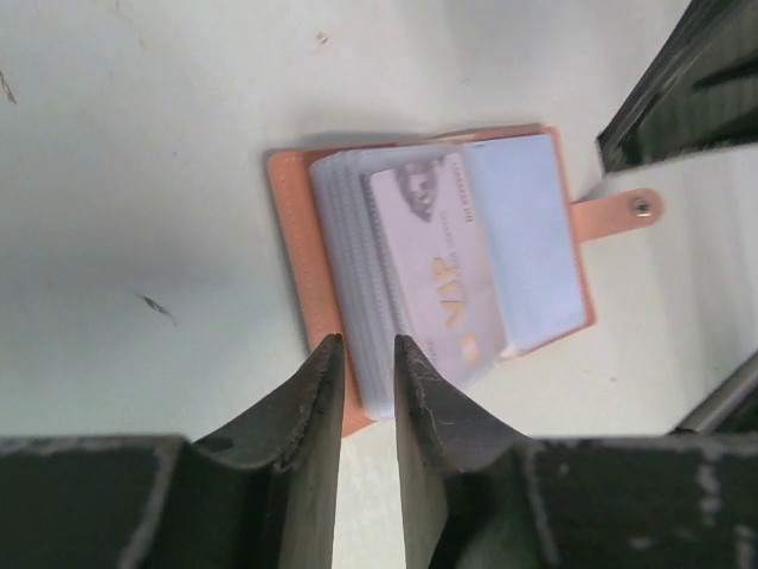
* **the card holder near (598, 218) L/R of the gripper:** right
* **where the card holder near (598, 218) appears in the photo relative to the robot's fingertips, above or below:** above
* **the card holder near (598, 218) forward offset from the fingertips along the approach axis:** 12.1 cm
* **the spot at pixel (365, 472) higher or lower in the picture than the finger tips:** lower
